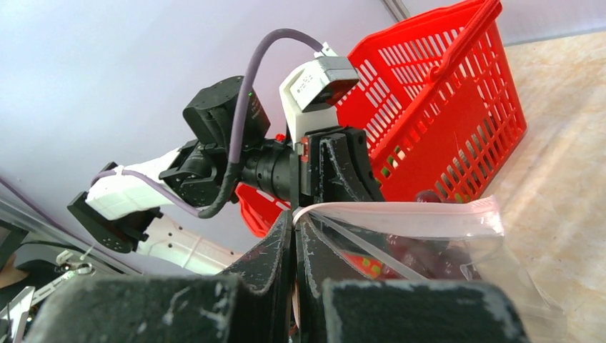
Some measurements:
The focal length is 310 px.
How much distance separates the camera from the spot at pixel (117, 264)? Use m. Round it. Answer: About 0.76 meters
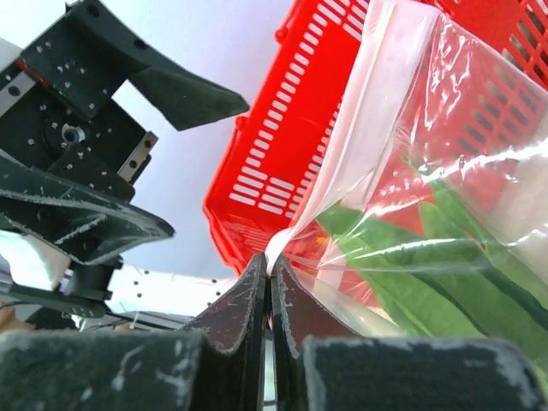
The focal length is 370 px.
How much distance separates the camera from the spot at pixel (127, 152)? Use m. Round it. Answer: About 0.26 meters
